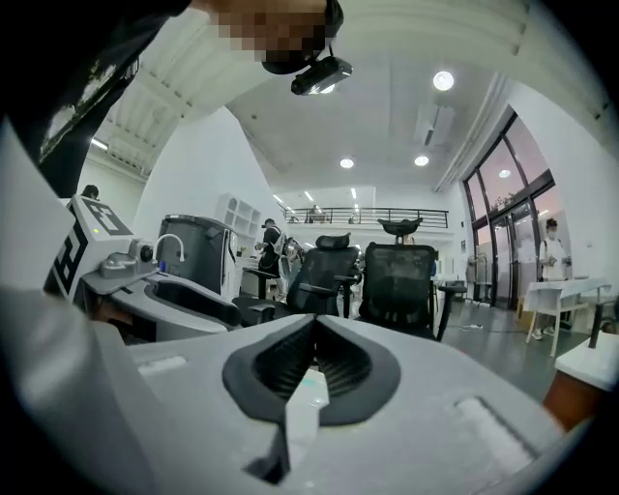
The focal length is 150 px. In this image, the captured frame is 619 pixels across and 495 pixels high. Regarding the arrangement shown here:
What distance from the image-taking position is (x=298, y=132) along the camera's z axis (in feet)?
15.067

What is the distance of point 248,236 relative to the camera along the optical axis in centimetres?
300.2

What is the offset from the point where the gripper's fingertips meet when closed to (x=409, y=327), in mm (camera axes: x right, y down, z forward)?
(631, 482, 660)

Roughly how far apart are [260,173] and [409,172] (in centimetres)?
584.2

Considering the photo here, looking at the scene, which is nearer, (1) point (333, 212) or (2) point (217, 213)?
(2) point (217, 213)

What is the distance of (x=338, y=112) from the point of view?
11.851 ft

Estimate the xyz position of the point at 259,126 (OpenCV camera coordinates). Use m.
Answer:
(-1.953, -4.358, 4.340)

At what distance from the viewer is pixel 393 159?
4.850 meters

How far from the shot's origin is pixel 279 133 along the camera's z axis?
4.691m

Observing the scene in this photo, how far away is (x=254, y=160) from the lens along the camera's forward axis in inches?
126.35

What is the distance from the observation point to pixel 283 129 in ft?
14.626

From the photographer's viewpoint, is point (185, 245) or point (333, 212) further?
point (333, 212)

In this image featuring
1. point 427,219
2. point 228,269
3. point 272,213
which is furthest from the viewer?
point 427,219

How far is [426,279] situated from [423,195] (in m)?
6.331

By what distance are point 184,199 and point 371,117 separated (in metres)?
5.327

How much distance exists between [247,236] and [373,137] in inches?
203.91

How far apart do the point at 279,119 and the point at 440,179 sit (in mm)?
6807

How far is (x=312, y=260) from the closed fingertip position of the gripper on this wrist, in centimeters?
118.4

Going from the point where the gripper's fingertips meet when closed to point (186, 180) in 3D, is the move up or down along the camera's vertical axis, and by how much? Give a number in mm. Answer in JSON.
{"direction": "up", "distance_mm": 1046}

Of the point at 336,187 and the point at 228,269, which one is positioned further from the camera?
the point at 336,187

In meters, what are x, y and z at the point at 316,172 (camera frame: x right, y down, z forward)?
(0.191, -3.437, 6.566)

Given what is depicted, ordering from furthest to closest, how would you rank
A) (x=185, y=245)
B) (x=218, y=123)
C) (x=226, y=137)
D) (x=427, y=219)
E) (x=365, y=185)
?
(x=365, y=185) → (x=427, y=219) → (x=226, y=137) → (x=218, y=123) → (x=185, y=245)

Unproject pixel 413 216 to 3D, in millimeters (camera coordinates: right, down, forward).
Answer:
(4094, -1153, 5209)

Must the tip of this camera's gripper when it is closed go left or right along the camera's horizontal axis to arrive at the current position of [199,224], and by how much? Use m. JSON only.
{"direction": "left", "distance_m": 0.947}

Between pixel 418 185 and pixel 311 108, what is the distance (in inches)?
212.65

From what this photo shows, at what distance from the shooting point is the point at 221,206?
94.88 inches

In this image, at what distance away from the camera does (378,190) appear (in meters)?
6.182
